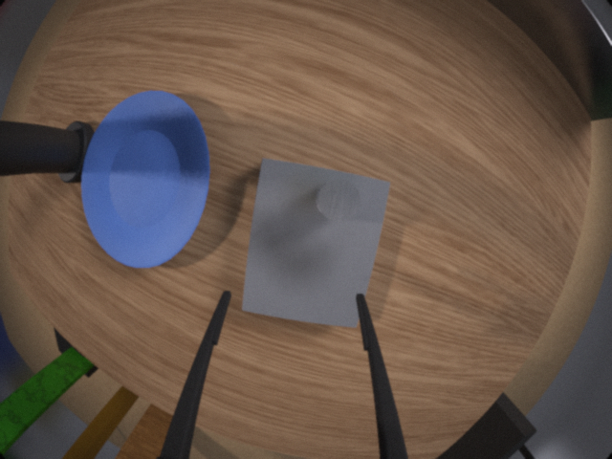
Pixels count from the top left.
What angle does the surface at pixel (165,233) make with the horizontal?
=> 24 degrees.
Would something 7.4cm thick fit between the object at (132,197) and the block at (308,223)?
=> No.
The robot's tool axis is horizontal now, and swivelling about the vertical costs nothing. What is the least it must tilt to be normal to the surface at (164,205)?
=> 90 degrees.
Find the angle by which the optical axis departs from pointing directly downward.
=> 8 degrees.
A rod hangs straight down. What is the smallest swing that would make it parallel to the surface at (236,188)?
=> 90 degrees.
